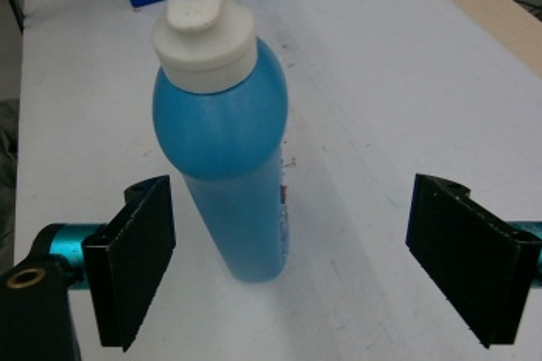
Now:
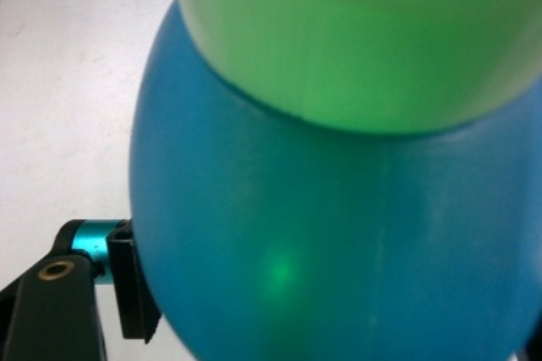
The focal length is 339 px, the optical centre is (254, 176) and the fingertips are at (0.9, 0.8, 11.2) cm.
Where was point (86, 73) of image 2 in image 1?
[97, 104]
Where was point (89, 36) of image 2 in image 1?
[96, 76]
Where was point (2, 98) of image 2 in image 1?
[38, 130]
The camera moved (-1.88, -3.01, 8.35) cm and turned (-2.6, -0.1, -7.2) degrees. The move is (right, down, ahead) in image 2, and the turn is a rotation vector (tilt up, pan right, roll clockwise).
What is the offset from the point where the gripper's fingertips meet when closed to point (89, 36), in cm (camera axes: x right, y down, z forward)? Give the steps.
Same point in image 1: (96, 76)
Lens distortion: small
Without the rotation = (96, 76) rotated by (2.6, 0.1, 7.2) degrees = (109, 40)
Parallax in x = 109 - 89 = 20 px
Pixels from centre = 109 - 254 = -145 px
Depth = (focal length × move right - pixels from centre × move ahead) / parallax = (339 × (-1.88) - (-145) × 8.35) / 20 = (-637.32 - (-1210.75)) / 20 = 573.43 / 20 = 28.7 cm
Right of the camera = (x - centre x) × depth / focal length = (89 - 254) × 28.7 / 339 = -14.0 cm
Down from the camera = (y - centre y) × depth / focal length = (36 - 176) × 28.7 / 339 = -11.9 cm
Offset = (right, down, depth) - fingertips = (-14.0, -11.9, 28.7) - (0.9, 0.8, 11.2) = (-14.9, -12.7, 17.5) cm
Between the fingers? no
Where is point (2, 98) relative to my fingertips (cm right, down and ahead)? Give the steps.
Same point in image 1: (38, 130)
Lens distortion: small
Without the rotation = (38, 130) rotated by (2.6, 0.1, 7.2) degrees = (45, 87)
Parallax in x = 45 - 2 = 43 px
Pixels from centre = 45 - 254 = -209 px
Depth = (focal length × move right - pixels from centre × move ahead) / parallax = (339 × (-1.88) - (-209) × 8.35) / 43 = (-637.32 - (-1745.15)) / 43 = 1107.83 / 43 = 25.8 cm
Right of the camera ≈ -19.4 cm
Down from the camera ≈ -6.0 cm
Offset = (right, down, depth) - fingertips = (-19.4, -6.0, 25.8) - (0.9, 0.8, 11.2) = (-20.3, -6.8, 14.6) cm
Between the fingers? no
